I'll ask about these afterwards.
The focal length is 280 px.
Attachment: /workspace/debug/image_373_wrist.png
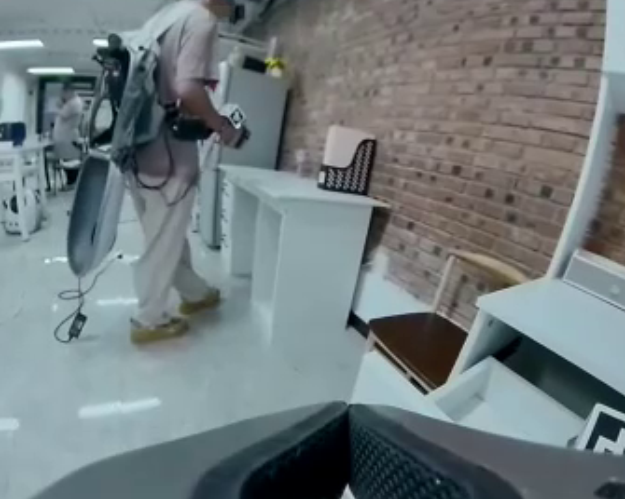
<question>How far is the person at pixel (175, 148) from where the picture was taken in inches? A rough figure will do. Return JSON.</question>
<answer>{"value_in": 40}</answer>
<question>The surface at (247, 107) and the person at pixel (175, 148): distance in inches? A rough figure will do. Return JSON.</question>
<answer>{"value_in": 52}</answer>
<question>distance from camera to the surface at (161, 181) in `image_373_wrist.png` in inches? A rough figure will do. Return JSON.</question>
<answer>{"value_in": 41}</answer>
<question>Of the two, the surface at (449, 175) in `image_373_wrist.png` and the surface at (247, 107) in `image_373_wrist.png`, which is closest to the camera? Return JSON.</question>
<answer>{"value": "surface at (449, 175) in `image_373_wrist.png`"}</answer>
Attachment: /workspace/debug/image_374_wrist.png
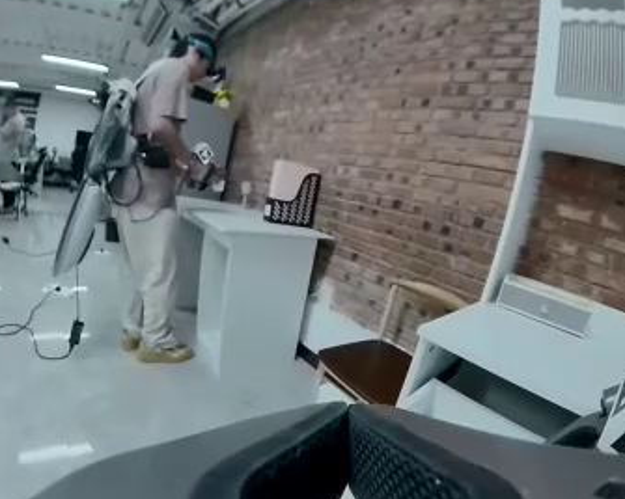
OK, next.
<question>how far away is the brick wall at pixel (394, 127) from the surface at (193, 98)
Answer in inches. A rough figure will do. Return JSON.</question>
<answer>{"value_in": 65}</answer>
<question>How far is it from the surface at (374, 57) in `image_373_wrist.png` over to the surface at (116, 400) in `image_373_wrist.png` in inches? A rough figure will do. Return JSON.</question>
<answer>{"value_in": 81}</answer>
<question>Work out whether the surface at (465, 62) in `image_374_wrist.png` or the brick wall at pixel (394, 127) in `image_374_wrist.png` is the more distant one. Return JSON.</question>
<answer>{"value": "brick wall at pixel (394, 127) in `image_374_wrist.png`"}</answer>
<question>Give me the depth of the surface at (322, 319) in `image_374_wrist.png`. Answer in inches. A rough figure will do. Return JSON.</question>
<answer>{"value_in": 60}</answer>
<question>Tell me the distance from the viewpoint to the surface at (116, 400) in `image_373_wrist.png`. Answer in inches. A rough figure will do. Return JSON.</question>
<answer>{"value_in": 34}</answer>
